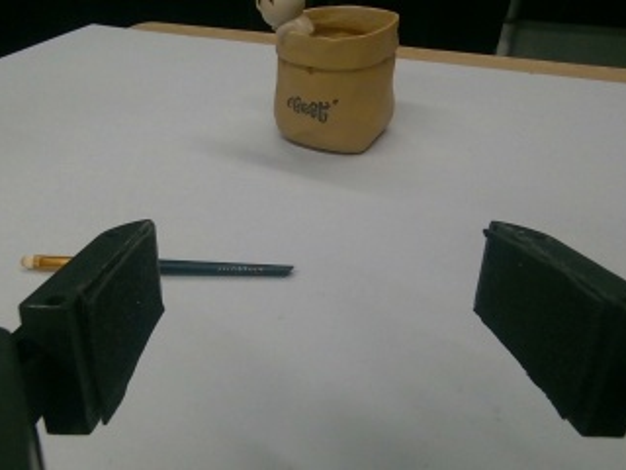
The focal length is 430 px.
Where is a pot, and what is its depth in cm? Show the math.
Position in the image: (335, 77)
Edges: (279, 76), (392, 81)
Size in the image = sqrt((392 - 279)**2 + (81 - 76)**2) = 113 px
Actual size ~ 7.3 cm
Depth = focal length * actual size / size in the image = 430 * 7.3 / 113 = 27.8 cm
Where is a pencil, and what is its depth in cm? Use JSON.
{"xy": [223, 267], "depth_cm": 21.4}
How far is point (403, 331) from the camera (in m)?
0.18
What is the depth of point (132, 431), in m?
0.16
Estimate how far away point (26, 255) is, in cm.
24.1
